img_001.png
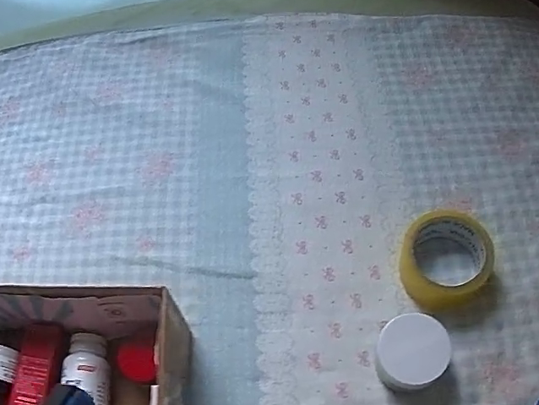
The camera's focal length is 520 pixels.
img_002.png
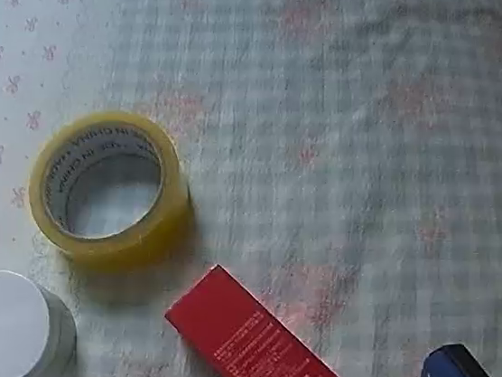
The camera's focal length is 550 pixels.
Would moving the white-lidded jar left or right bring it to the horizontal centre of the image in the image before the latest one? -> left
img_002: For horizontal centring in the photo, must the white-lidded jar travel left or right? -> right
